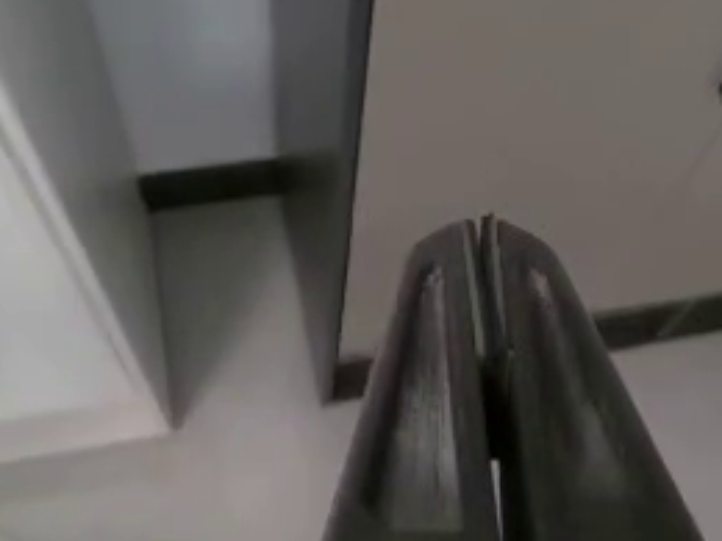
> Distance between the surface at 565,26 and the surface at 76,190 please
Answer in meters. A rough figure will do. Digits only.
0.38
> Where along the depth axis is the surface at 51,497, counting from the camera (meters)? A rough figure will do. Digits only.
1.07
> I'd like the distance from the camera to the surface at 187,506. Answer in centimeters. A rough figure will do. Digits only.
108
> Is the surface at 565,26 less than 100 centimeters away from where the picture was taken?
yes
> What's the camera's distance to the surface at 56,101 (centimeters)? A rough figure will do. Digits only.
67
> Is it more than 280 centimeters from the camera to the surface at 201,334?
no
